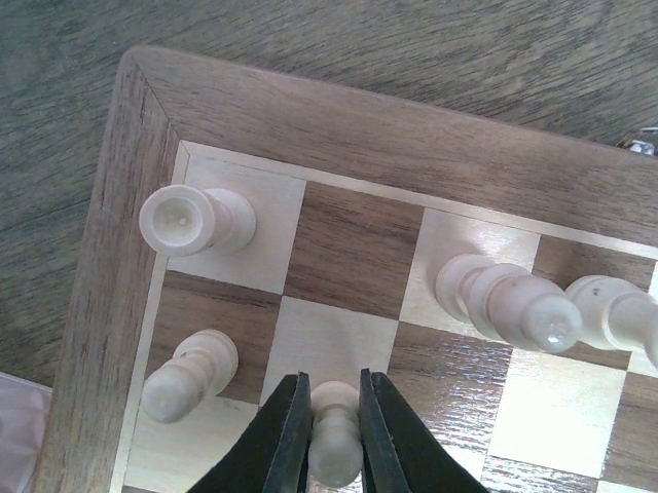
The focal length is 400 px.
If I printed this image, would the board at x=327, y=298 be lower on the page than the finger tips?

no

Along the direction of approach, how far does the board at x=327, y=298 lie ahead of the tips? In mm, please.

roughly 17 mm

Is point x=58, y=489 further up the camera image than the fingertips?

no

